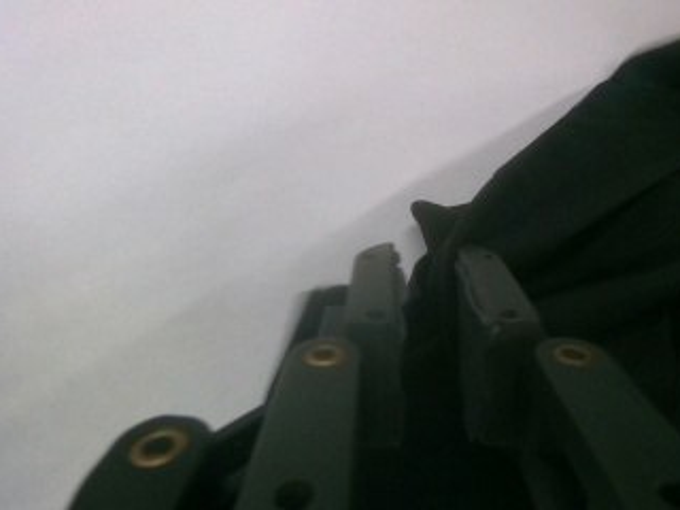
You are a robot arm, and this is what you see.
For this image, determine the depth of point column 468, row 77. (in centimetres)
Depth: 20.7 cm.
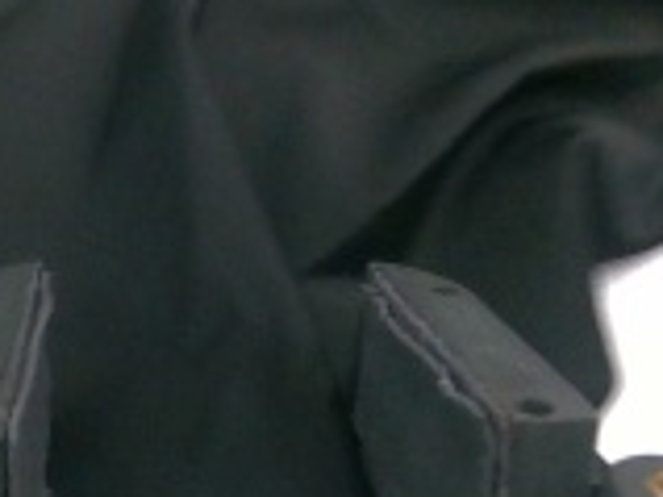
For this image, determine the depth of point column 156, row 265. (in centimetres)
Depth: 15.6 cm.
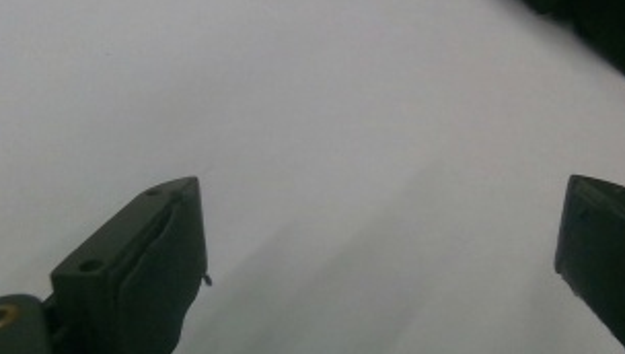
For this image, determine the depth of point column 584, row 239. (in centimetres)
Depth: 8.3 cm.
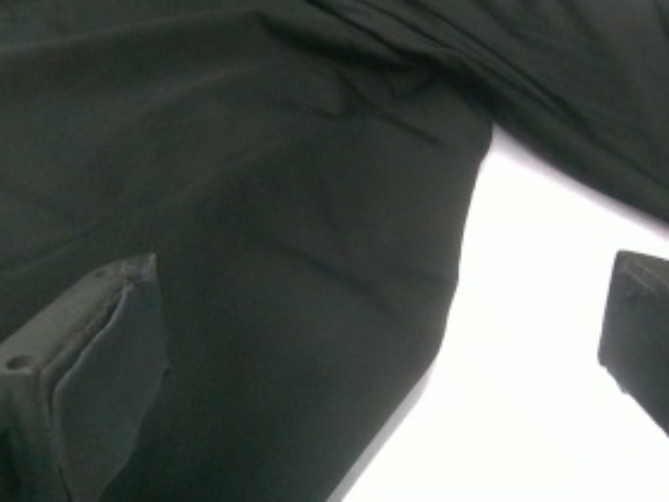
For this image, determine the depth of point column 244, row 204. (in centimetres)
Depth: 16.7 cm.
